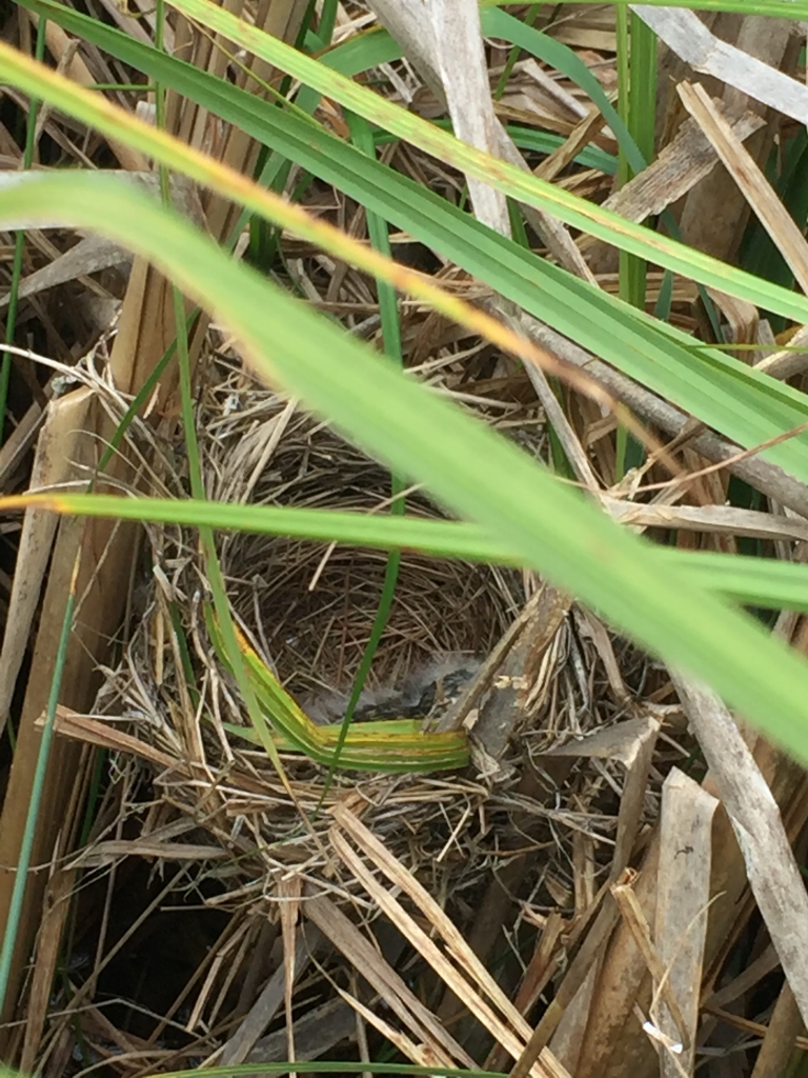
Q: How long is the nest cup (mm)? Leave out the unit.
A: 90
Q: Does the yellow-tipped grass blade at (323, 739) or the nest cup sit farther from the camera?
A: nest cup
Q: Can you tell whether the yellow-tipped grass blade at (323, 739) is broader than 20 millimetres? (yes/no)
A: No
